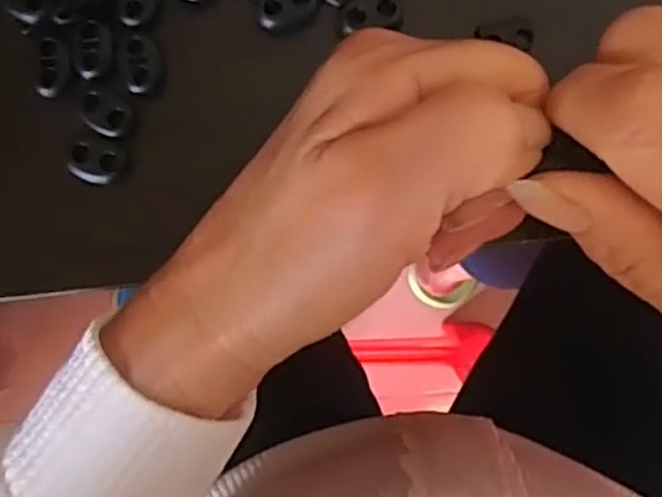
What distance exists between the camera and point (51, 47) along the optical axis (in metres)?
0.234

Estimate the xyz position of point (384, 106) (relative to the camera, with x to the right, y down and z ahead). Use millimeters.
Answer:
(12, -32, 163)

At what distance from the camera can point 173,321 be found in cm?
17.8

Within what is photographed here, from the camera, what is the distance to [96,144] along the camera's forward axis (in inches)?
9.18

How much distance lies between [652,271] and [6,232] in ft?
1.925

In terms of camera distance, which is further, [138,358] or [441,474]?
[441,474]

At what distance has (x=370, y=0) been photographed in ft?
0.774

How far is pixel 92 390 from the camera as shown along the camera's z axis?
17.9 centimetres

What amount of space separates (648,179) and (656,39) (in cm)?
3.3

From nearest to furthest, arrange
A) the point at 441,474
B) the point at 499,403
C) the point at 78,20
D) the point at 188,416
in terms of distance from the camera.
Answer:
the point at 188,416, the point at 78,20, the point at 441,474, the point at 499,403

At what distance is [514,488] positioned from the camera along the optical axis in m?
0.322

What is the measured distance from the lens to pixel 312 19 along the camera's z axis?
24.5 centimetres

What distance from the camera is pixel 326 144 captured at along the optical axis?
0.160 meters

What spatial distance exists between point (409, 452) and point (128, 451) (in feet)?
0.607

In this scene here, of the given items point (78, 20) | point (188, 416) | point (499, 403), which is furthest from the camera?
point (499, 403)

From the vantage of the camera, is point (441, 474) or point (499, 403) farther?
point (499, 403)

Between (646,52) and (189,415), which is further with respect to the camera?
(189,415)

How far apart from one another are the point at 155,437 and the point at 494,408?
0.372 meters

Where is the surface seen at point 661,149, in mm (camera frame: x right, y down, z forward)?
(65, -20, 153)

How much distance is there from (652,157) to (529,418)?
384mm

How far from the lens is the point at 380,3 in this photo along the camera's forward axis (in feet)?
0.775

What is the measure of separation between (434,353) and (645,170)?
2.583ft

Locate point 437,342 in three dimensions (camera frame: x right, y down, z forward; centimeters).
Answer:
(12.7, 11.2, 92.3)
